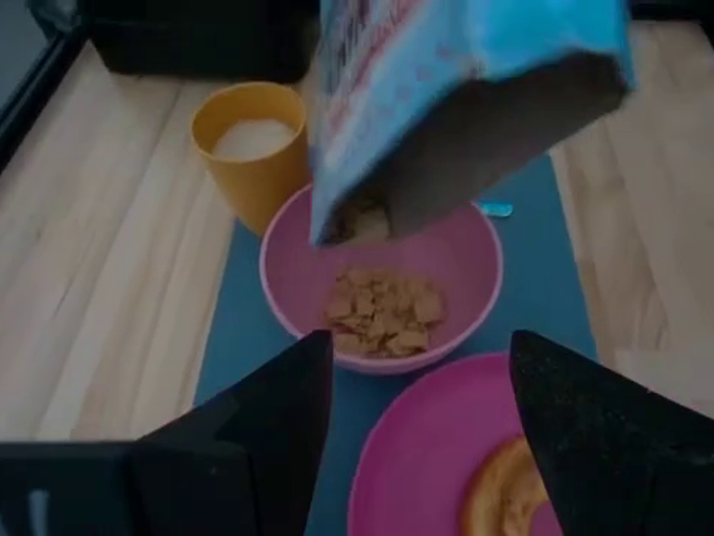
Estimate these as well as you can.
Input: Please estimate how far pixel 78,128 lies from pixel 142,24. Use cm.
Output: 12.1 cm
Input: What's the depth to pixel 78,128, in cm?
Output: 49.5 cm
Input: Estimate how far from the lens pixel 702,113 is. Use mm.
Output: 473 mm
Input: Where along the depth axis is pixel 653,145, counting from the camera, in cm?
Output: 45.2 cm
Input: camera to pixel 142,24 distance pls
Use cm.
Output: 48.8 cm
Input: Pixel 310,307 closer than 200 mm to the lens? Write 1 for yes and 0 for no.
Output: 0
